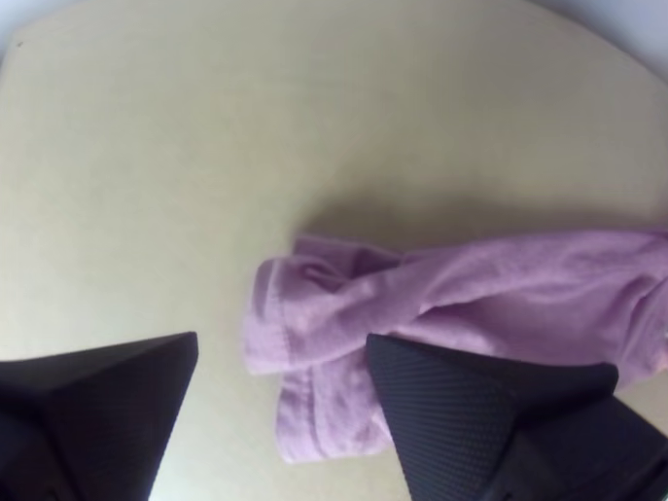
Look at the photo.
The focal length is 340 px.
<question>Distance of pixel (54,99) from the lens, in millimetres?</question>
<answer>About 173 millimetres</answer>
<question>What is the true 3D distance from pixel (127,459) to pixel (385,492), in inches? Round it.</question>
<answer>About 7 inches</answer>
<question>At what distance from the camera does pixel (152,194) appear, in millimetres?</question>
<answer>About 177 millimetres</answer>
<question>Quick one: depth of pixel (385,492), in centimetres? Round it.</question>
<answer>About 18 centimetres</answer>
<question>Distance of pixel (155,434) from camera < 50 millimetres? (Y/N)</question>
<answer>N</answer>
